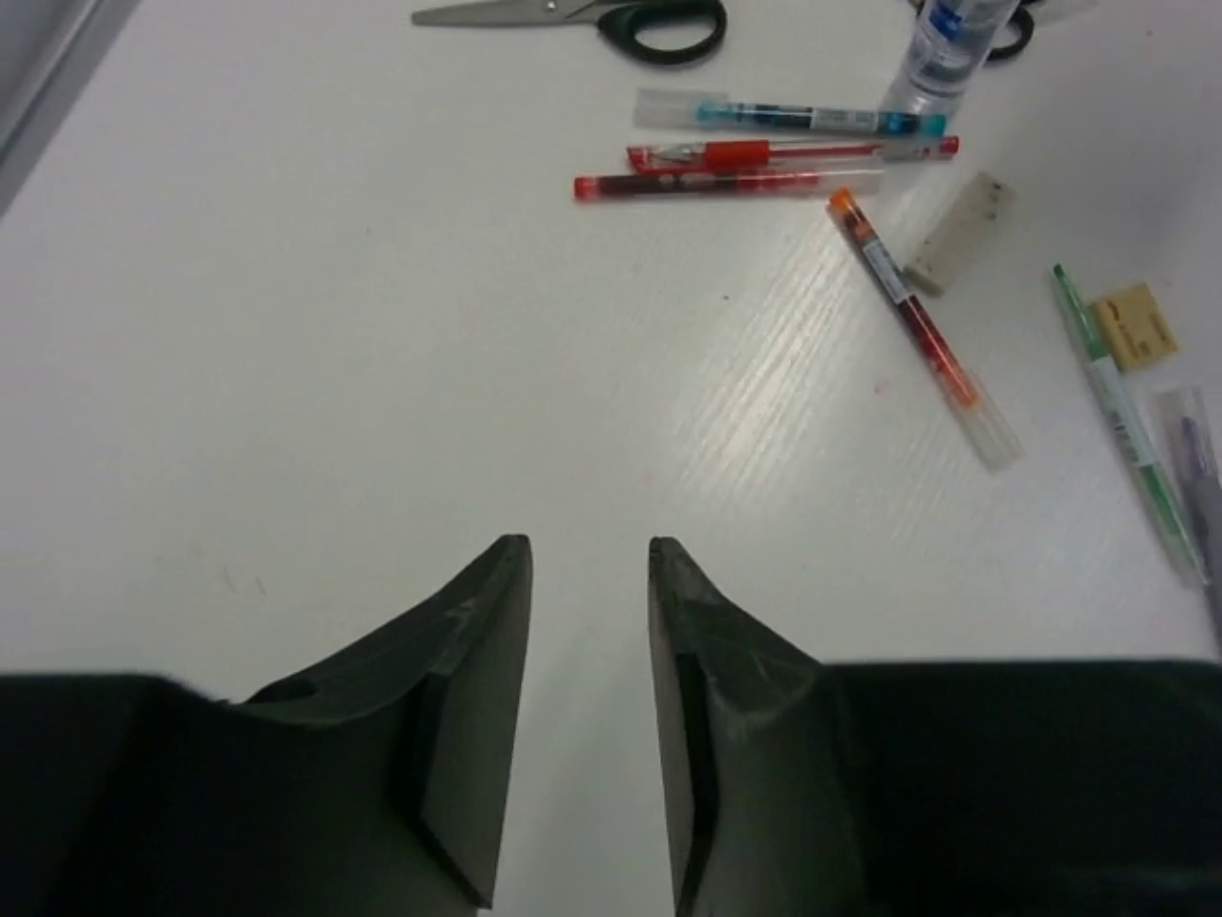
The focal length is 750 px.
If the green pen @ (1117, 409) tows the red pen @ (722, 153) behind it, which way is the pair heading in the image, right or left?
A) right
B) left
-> A) right
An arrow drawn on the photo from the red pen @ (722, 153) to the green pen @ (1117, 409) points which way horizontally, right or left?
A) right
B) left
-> A) right
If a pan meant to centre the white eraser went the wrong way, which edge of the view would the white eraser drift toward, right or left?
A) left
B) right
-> B) right
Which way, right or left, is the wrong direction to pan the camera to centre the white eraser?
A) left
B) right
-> A) left
